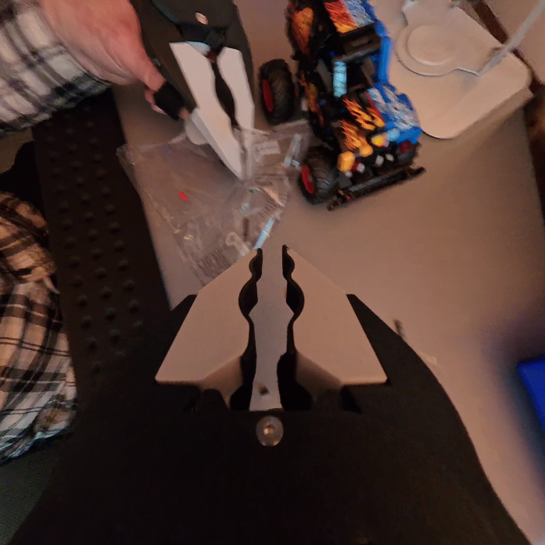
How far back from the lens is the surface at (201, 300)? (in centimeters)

9.1 centimeters

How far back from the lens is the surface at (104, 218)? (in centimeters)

24.0 centimeters

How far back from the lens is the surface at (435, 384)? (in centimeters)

6.2 centimeters

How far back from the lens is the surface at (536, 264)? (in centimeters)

24.8 centimeters

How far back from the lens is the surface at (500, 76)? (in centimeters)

29.1 centimeters

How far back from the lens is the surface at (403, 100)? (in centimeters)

19.4 centimeters

